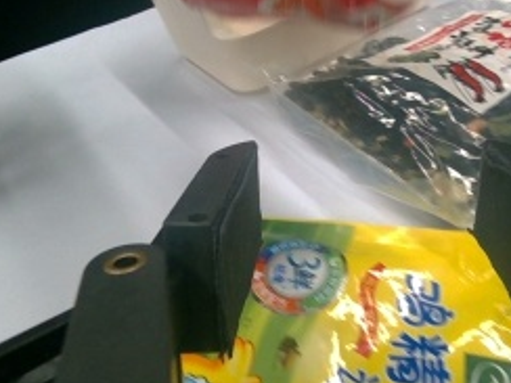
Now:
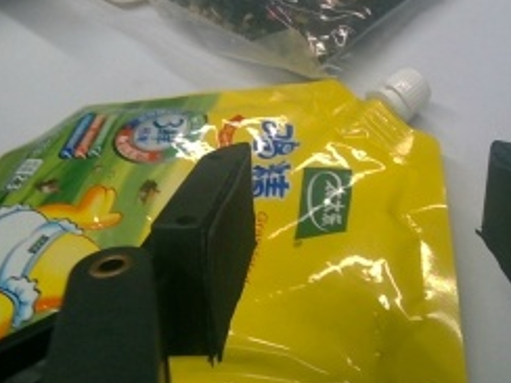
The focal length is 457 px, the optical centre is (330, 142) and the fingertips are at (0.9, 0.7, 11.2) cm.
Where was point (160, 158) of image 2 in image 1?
[299, 307]
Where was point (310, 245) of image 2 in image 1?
out of view
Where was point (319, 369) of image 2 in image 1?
out of view
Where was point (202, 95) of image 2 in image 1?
[333, 224]
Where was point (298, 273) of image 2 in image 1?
out of view
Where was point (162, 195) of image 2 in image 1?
[304, 360]
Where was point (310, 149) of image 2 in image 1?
[467, 325]
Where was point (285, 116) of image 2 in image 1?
[430, 271]
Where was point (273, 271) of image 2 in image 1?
out of view
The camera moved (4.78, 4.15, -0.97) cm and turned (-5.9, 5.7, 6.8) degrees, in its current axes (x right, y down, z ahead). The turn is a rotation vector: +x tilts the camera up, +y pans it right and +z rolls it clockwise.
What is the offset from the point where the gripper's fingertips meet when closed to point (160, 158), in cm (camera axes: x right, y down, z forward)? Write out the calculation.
In image 1: (299, 307)
Lens distortion: small
Corrected for the turn = (299, 307) rotated by (5.9, -5.7, -6.8) degrees = (271, 262)
Shift in x = 271 - 160 = 111 px
Pixels from centre = 271 - 330 = -59 px
Depth = (focal length × move right - pixels from centre × move ahead) / shift = (457 × 4.78 - (-59) × (-0.97)) / 111 = (2184.46 - 57.23) / 111 = 2127.23 / 111 = 19.2 cm
Right of the camera = (x - centre x) × depth / focal length = (160 - 330) × 19.2 / 457 = -7.1 cm
Down from the camera = (y - centre y) × depth / focal length = (158 - 142) × 19.2 / 457 = 0.7 cm
Offset = (right, down, depth) - fingertips = (-7.1, 0.7, 19.2) - (0.9, 0.7, 11.2) = (-8.0, 0.0, 8.0) cm
Between the fingers? no
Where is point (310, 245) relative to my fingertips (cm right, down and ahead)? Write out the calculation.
In image 1: out of view, so can't triangulate
Depth by eye ≈ 15.2 cm
Right of the camera = (x - centre x) × depth / focal length = (310 - 330) × 15.2 / 457 = -0.7 cm
Down from the camera = (y - centre y) × depth / focal length = (245 - 142) × 15.2 / 457 = 3.4 cm
Offset = (right, down, depth) - fingertips = (-0.7, 3.4, 15.2) - (0.9, 0.7, 11.2) = (-1.6, 2.7, 4.0) cm
Between the fingers? no
